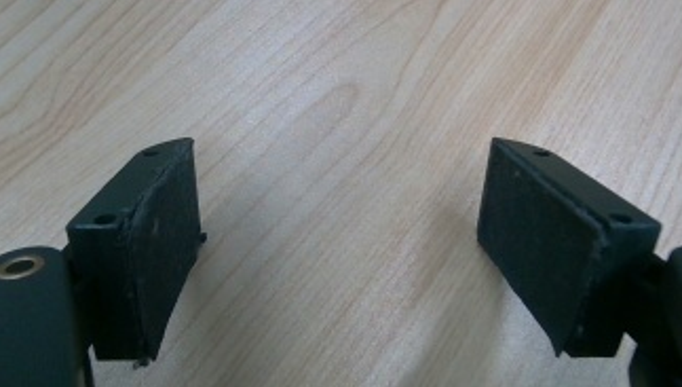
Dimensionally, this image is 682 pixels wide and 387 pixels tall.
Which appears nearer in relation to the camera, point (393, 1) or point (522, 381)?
point (522, 381)

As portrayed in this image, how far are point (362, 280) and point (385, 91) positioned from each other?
52 mm

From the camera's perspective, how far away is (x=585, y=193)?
0.069m

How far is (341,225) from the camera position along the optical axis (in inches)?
4.20

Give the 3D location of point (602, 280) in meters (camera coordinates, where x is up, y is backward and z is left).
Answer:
(-0.012, -0.064, -0.035)

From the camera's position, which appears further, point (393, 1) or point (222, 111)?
point (393, 1)

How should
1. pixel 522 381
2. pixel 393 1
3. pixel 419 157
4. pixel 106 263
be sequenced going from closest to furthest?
pixel 106 263
pixel 522 381
pixel 419 157
pixel 393 1

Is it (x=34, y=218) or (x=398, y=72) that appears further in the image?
(x=398, y=72)

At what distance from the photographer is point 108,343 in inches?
2.65

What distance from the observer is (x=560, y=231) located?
7.0cm

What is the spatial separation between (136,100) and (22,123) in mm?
29

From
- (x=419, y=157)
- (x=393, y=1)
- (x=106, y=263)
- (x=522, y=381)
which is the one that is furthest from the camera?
(x=393, y=1)

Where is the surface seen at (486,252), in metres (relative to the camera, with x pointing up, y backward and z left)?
(-0.013, -0.106, -0.033)

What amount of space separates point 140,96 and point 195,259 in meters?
0.050

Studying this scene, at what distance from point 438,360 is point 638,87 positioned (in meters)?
0.094

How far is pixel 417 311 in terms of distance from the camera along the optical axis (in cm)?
10.0

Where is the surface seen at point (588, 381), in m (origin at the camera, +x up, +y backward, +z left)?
(-0.038, -0.096, -0.050)

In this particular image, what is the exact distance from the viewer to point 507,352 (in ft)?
0.320

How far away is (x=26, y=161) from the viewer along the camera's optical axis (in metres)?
0.108

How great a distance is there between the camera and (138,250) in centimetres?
6.5

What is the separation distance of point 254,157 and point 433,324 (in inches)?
2.23

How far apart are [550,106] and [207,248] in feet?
0.312

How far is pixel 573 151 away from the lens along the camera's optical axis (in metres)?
0.119
